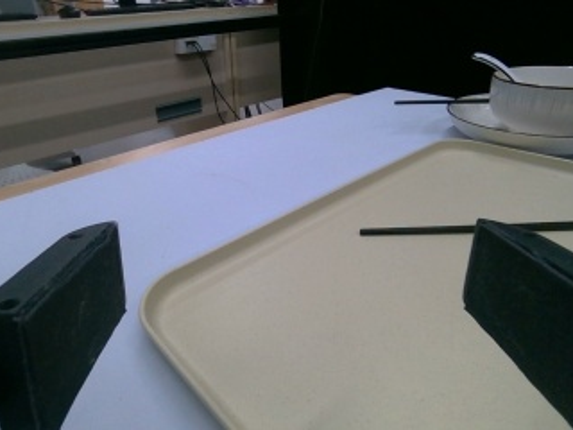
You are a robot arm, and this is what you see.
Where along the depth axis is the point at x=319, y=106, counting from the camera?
61.1 cm.

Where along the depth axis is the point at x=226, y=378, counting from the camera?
18.0 cm.

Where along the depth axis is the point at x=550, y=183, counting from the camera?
35.5 cm.

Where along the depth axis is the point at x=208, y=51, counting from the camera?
146.8 cm.

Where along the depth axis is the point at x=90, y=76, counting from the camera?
124.7 cm.

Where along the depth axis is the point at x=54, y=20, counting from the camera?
107.0 cm.

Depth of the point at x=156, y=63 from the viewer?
Roughly 137.2 cm.

